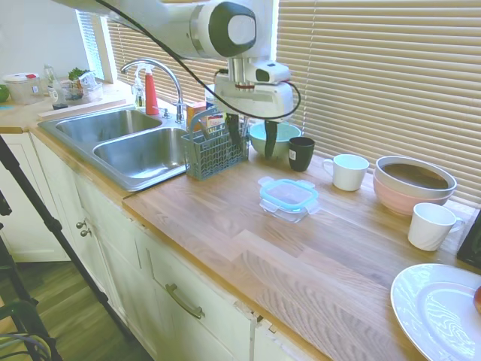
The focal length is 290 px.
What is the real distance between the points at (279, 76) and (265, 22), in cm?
10.1
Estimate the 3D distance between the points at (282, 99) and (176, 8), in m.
0.251
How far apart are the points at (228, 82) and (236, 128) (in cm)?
10.8
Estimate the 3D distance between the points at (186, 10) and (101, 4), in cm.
19.9
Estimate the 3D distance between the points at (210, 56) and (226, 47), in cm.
4.7
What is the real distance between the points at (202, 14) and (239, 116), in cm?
25.1
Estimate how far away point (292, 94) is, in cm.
58.7
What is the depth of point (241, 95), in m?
0.641
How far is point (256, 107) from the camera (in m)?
0.623
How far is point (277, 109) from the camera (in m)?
0.590
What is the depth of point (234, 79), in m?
0.600
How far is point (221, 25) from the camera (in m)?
0.468
